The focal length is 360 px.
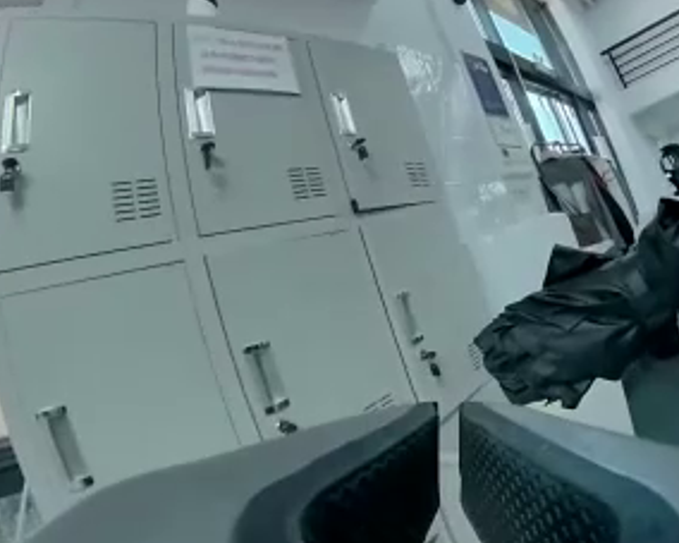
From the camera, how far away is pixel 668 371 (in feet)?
4.75

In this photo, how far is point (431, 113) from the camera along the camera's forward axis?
104.1cm

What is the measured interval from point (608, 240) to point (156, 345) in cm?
255.7

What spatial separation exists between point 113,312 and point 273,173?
35.5cm

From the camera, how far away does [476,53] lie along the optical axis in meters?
2.16

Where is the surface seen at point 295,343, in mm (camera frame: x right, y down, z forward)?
(-76, 121, 630)

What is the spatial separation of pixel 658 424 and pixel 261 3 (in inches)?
102.66

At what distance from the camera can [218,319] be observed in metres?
0.58

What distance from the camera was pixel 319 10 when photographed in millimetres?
1506

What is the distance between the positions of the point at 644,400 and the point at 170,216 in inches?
82.82

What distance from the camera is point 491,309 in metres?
0.92

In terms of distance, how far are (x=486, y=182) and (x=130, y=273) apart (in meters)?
1.11

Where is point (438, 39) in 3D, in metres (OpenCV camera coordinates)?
(0.566, -1.485, 1.959)

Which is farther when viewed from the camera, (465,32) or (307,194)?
(465,32)

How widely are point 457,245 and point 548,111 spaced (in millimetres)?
3705

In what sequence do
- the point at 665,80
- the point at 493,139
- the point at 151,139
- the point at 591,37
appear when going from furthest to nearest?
the point at 591,37
the point at 665,80
the point at 493,139
the point at 151,139

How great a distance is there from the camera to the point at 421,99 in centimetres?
103.2

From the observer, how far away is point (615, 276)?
0.767ft

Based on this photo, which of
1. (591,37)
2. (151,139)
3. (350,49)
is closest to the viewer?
(151,139)

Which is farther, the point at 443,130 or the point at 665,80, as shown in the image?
the point at 665,80

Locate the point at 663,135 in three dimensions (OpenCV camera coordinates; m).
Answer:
(6.192, -2.612, 4.837)

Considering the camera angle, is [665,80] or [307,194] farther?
[665,80]

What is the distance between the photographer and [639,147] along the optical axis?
454.7cm
